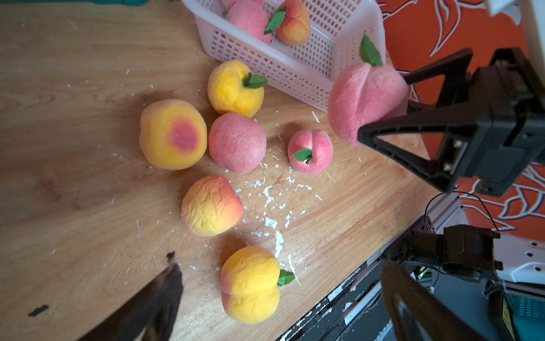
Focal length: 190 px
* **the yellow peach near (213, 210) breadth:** 67mm
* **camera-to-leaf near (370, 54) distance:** 193mm
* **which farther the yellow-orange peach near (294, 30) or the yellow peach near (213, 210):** the yellow-orange peach
